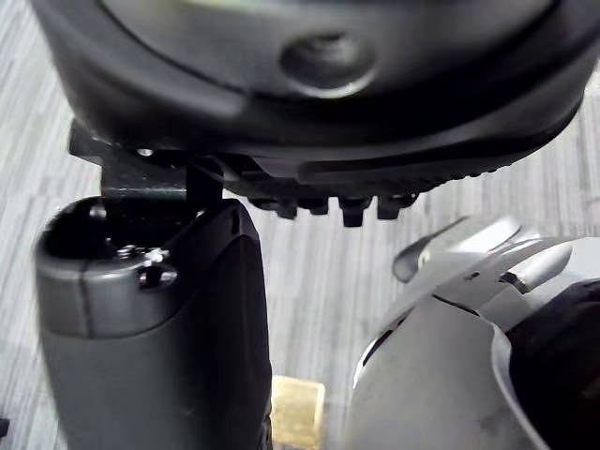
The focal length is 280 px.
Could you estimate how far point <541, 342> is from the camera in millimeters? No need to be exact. approx. 131 mm
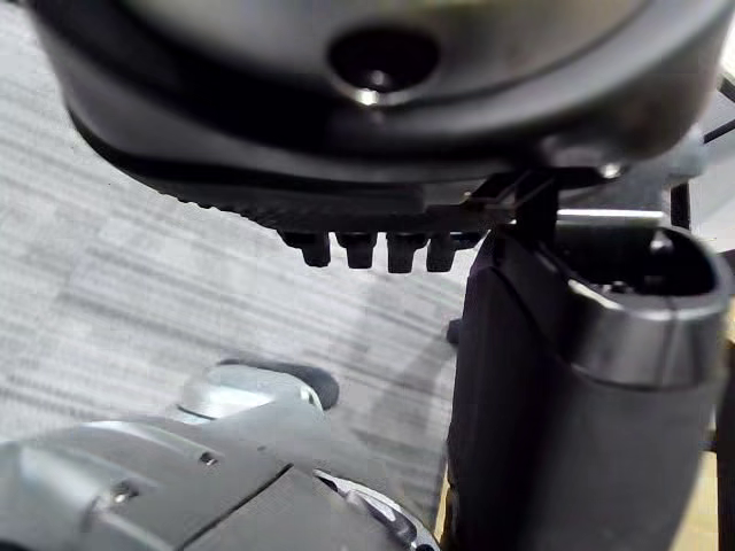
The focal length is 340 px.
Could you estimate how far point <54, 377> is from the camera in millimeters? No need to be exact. approx. 478 mm
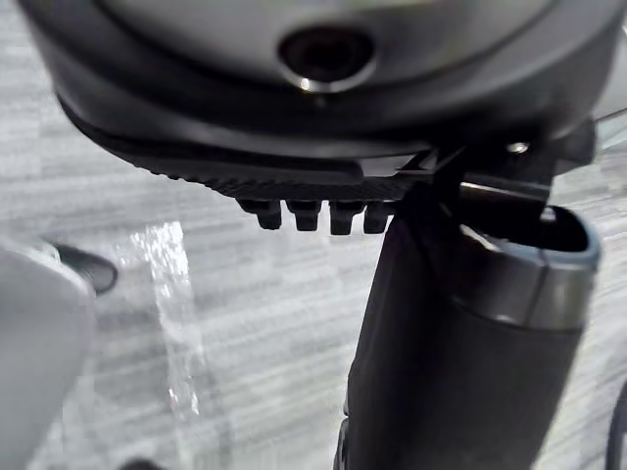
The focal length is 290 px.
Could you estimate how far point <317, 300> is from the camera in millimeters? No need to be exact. approx. 612 mm
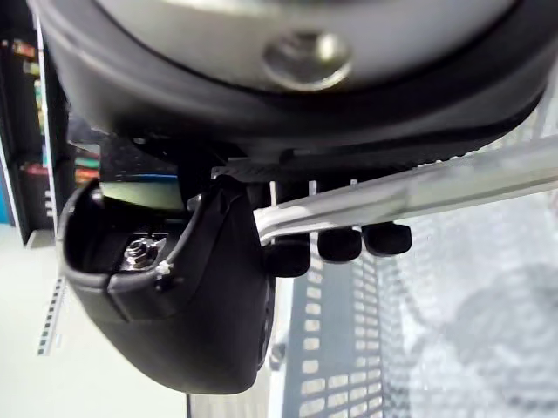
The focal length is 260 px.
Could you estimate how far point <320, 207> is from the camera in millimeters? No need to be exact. approx. 89 mm
